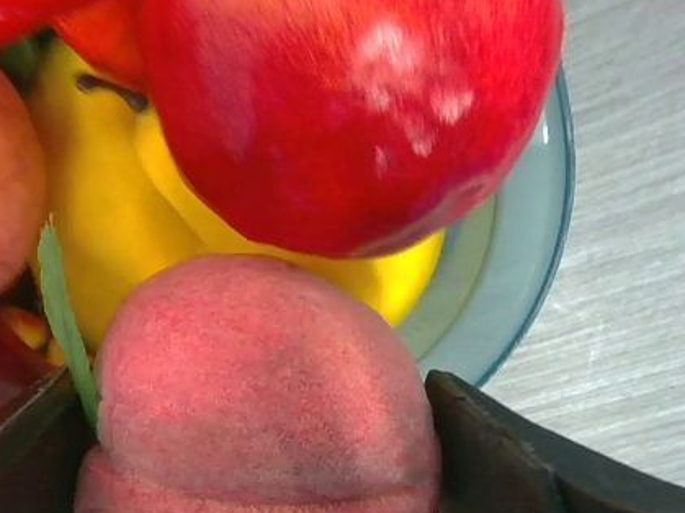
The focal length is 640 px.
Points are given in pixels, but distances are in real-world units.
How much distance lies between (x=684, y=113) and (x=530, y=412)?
11.3 cm

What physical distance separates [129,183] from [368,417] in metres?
0.106

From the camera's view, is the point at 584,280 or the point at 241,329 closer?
the point at 241,329

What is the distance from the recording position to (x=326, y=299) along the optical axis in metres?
0.117

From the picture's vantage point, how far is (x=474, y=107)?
9.9 centimetres

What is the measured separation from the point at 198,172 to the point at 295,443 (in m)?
0.050

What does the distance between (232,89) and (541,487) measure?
7.2 cm

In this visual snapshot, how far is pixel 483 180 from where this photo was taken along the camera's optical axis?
0.111 m

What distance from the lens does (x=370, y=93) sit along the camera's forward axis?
0.309 feet

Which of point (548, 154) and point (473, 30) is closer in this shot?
point (473, 30)

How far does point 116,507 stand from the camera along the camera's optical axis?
99 mm

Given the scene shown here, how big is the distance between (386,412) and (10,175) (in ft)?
0.354

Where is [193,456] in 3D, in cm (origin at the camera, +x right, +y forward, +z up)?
(-2.4, 9.9, -3.2)

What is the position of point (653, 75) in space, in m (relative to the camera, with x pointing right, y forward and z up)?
(0.096, 0.213, 0.056)

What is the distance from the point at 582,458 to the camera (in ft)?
0.310

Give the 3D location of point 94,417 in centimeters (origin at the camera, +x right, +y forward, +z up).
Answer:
(-4.7, 11.6, -3.0)

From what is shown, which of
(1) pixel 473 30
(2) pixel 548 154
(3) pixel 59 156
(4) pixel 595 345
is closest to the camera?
(1) pixel 473 30

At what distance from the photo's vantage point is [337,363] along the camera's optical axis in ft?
0.355

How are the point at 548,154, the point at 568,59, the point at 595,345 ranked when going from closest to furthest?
the point at 548,154 < the point at 568,59 < the point at 595,345

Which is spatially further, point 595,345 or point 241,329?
point 595,345

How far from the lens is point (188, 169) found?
11.5cm

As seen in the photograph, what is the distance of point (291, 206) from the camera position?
10.7cm

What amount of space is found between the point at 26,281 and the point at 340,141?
113 millimetres
